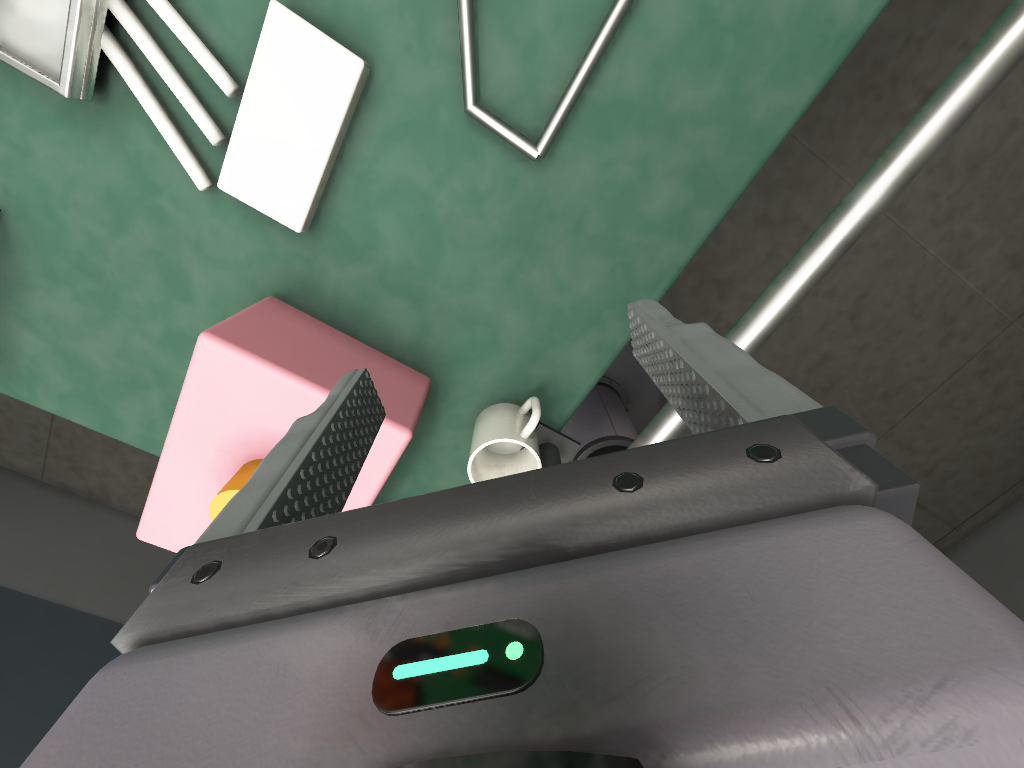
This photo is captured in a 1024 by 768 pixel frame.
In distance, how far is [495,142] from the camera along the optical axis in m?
0.46

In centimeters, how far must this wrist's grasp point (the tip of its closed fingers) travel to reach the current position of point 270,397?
33.9

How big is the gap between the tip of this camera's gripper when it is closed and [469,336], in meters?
0.37

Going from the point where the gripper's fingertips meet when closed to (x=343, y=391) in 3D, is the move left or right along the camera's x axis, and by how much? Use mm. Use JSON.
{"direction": "left", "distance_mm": 59}

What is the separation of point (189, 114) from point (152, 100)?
0.096 ft

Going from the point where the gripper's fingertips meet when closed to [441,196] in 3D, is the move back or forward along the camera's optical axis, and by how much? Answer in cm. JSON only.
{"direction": "forward", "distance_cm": 29.6}

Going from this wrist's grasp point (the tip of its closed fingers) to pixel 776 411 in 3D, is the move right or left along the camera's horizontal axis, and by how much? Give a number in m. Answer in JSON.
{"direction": "right", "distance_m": 0.060}

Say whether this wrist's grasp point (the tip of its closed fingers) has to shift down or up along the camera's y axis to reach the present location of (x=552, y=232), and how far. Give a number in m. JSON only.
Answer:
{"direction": "up", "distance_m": 0.164}

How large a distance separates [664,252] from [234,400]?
0.49 m

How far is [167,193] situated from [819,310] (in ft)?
4.99

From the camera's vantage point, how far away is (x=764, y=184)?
1140 millimetres

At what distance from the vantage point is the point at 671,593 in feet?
0.16

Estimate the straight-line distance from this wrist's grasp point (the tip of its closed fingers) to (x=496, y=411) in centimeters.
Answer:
38.9

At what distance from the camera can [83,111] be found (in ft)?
1.45

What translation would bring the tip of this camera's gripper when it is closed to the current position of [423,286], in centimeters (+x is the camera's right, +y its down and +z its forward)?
(-10.1, -10.8, 33.9)

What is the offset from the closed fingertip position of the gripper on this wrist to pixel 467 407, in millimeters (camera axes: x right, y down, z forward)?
(-56, 42, 412)

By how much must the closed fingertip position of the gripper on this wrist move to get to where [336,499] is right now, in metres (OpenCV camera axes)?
(-0.050, 0.046, -0.049)

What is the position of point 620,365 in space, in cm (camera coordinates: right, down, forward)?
(26.5, -4.5, 106.6)

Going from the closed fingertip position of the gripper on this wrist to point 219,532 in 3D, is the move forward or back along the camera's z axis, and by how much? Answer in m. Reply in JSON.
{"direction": "back", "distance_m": 0.085}

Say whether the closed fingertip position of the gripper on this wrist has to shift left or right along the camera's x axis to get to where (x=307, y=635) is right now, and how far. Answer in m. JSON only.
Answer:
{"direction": "left", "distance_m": 0.021}
